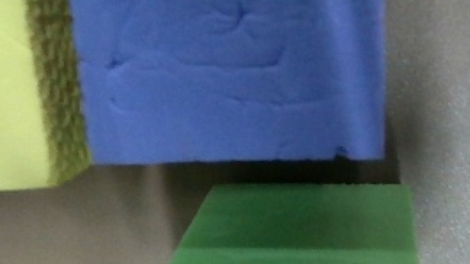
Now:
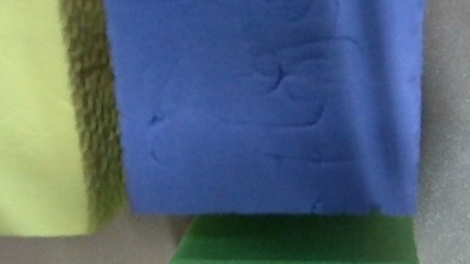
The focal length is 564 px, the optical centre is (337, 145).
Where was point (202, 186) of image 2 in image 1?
[163, 132]
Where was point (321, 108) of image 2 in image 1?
[282, 46]
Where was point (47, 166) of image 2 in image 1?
[5, 115]
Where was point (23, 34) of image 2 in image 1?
out of view
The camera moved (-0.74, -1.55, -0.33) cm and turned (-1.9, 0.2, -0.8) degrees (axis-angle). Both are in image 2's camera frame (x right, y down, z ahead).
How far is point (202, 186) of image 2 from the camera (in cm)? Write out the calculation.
Same point in image 1: (163, 132)
Lens distortion: small
Without the rotation = (163, 132) rotated by (1.9, -0.2, 0.8) degrees = (161, 111)
Shift in y = 111 - 186 = -75 px
Pixels from centre = 111 - 145 = -34 px
Depth = (focal length · move down - pixels from centre · move ahead) / shift = (564 · (-1.55) - (-34) · (-0.33)) / (-75) = (-874.2 - 11.22) / (-75) = -885.42 / (-75) = 11.8 cm
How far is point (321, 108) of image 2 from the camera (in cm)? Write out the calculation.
Same point in image 1: (282, 46)
Lens distortion: small
Without the rotation = (282, 46) rotated by (1.9, -0.2, 0.8) degrees = (281, 26)
Shift in y = 26 - 108 = -82 px
Pixels from centre = 26 - 145 = -119 px
Depth = (focal length · move down - pixels from centre · move ahead) / shift = (564 · (-1.55) - (-119) · (-0.33)) / (-82) = (-874.2 - 39.27) / (-82) = -913.47 / (-82) = 11.1 cm
